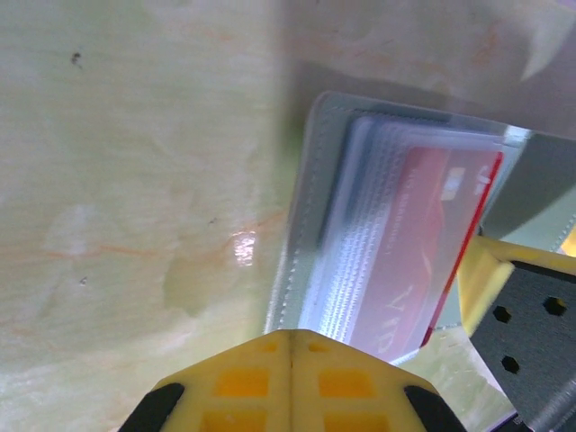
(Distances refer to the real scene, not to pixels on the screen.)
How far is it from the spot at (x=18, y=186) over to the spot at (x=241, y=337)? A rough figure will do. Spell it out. seven centimetres
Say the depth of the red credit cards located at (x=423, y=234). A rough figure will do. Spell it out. twelve centimetres
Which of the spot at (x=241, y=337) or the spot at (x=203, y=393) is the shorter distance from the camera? the spot at (x=203, y=393)
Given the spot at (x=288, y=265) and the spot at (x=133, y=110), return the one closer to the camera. the spot at (x=133, y=110)
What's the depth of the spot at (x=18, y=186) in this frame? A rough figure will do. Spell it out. six centimetres
